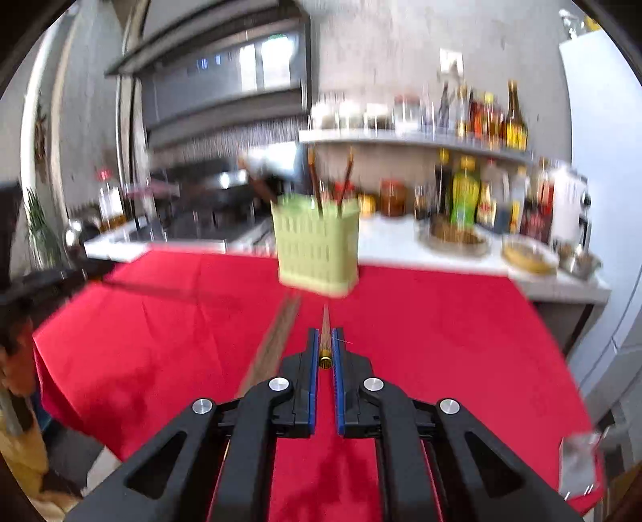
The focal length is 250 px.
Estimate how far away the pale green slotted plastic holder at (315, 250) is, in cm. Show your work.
Physical size: about 14.1 cm
Edges: (276, 244), (357, 246)
Size in pixels = sqrt((357 - 276)^2 + (246 - 244)^2) = 81 px
Depth = focal length * physical size / size in pixels = 250 * 14.1 / 81 = 43.5 cm
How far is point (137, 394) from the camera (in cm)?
21.2
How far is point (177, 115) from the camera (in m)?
0.801
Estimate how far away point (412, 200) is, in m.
0.836
